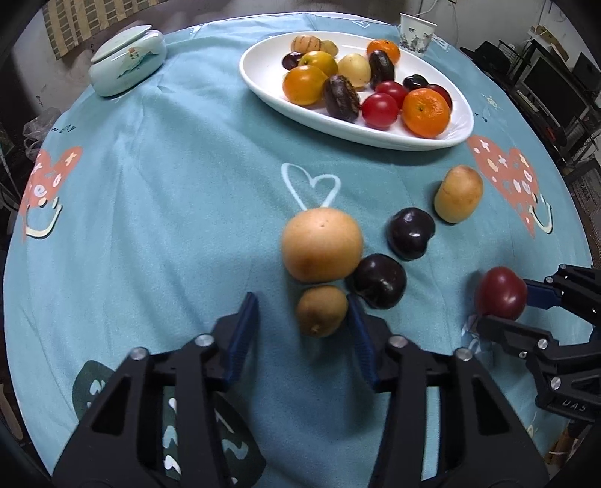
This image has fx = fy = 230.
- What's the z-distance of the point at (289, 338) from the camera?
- 12 centimeters
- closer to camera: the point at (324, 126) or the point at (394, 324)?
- the point at (394, 324)
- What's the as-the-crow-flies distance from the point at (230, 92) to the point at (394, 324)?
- 25 centimeters
